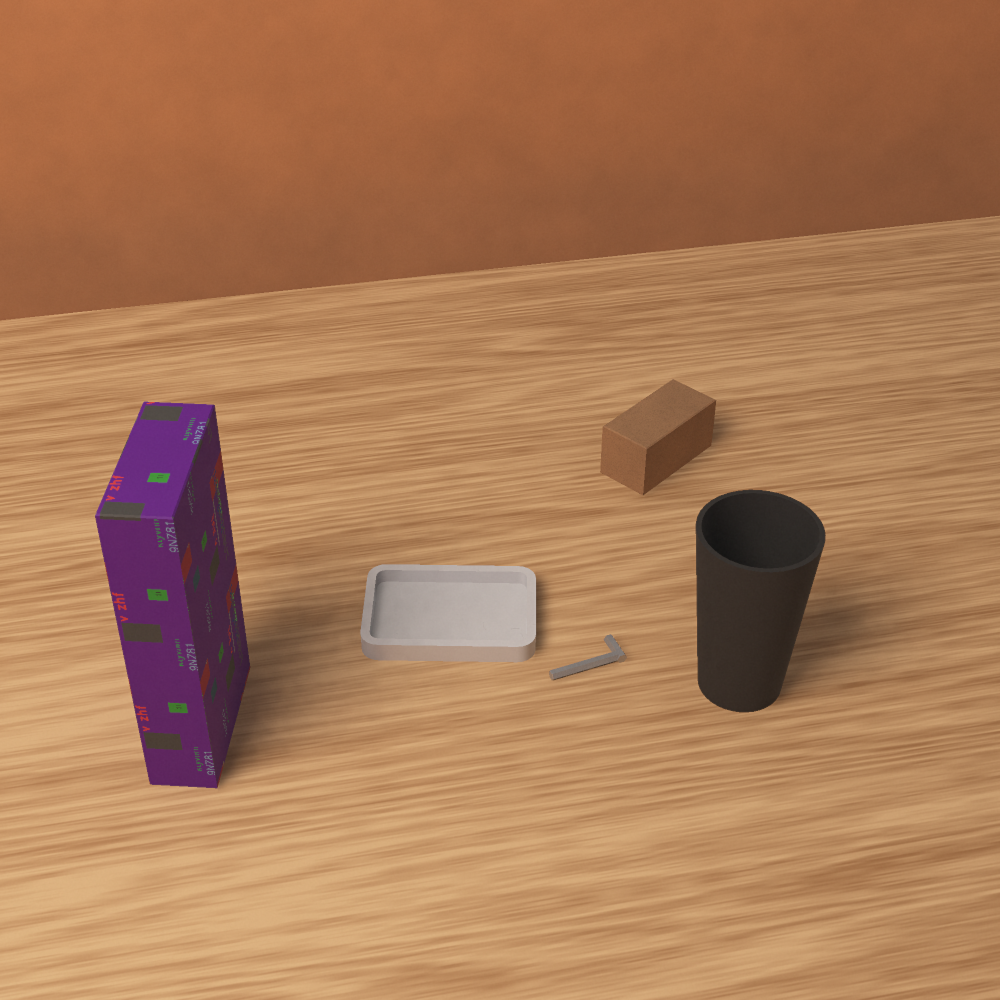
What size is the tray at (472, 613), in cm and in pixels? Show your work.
Real size ≈ 10.1 cm
Opposite edges: (363, 612), (535, 614)
Apparent size = √((535 - 363)² + (614 - 612)²) = 172 px
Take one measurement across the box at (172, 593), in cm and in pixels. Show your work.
Real size ≈ 20.7 cm
Opposite edges: (147, 402), (199, 786)
Apparent size = √((199 - 147)² + (786 - 402)²) = 388 px
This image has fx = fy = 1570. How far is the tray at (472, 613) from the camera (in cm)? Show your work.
Distance from the camera = focal length × real size / apparent size = 1570 × 10.1 / 172 = 92.2 cm
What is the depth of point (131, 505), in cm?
72.6
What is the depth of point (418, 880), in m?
0.789
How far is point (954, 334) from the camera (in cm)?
118.6
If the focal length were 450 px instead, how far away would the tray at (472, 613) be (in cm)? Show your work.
Distance from the camera = focal length × real size / apparent size = 450 × 10.1 / 172 = 26.4 cm
